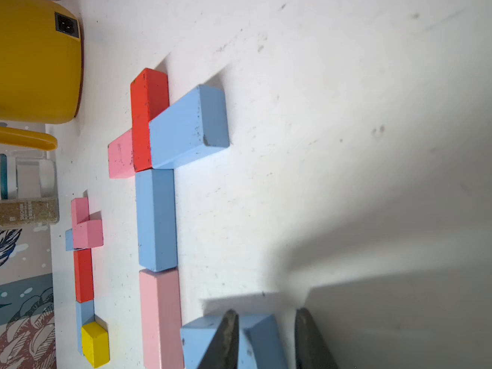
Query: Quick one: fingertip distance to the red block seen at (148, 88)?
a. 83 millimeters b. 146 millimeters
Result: b
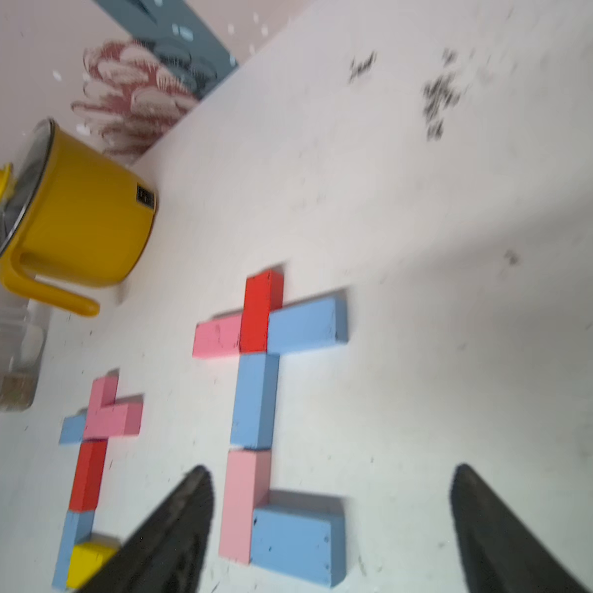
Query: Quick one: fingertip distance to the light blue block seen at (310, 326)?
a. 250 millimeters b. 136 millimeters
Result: b
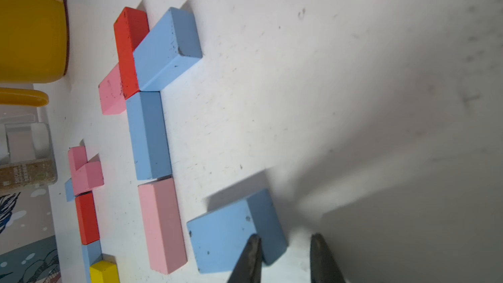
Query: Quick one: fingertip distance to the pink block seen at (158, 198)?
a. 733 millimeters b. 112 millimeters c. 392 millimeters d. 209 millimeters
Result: b
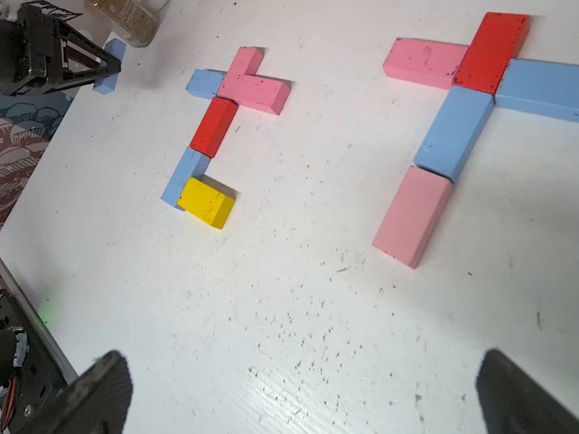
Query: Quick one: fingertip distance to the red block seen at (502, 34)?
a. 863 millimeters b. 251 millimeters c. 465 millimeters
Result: b
